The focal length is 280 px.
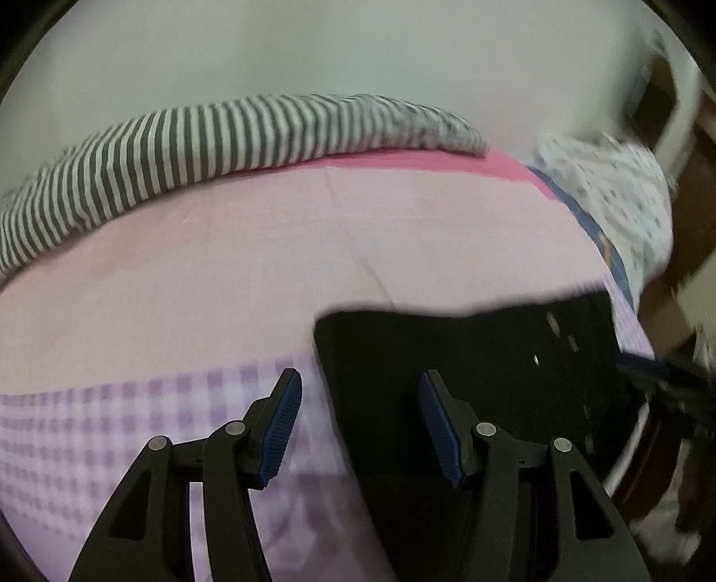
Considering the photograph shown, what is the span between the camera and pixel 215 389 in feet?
0.521

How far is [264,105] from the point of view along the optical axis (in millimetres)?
266

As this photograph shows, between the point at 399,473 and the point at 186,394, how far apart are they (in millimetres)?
144

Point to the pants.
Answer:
(470, 358)

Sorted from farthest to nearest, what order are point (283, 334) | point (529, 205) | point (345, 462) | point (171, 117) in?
point (529, 205) > point (171, 117) > point (283, 334) > point (345, 462)

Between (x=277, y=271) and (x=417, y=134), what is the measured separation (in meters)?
0.317

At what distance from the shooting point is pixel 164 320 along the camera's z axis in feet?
0.578

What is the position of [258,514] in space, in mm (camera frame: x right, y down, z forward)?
(-60, 126, 120)

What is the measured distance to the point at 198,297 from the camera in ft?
0.633

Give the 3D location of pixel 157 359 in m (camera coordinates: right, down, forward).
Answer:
(-0.148, 0.042, 0.159)

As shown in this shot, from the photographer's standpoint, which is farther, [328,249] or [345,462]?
[328,249]

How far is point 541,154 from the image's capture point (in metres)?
0.609

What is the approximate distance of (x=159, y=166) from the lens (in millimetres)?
211

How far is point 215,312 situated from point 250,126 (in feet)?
0.716

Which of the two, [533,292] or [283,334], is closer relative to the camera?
[283,334]

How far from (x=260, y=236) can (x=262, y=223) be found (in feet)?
0.060

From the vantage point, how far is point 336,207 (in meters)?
0.277

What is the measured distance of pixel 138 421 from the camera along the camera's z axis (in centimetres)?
13.1
